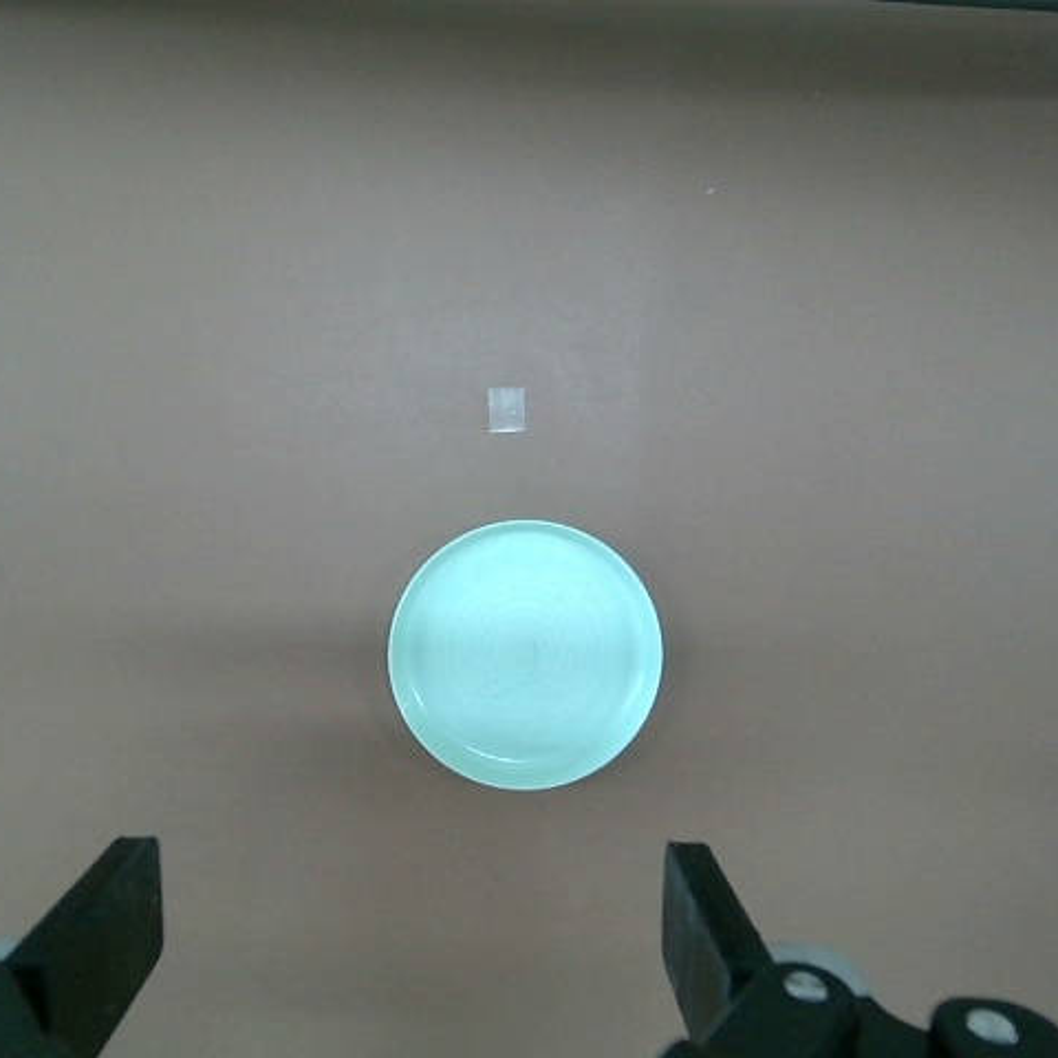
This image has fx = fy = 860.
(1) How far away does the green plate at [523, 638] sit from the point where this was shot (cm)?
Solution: 58.8
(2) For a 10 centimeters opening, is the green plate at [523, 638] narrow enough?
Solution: No
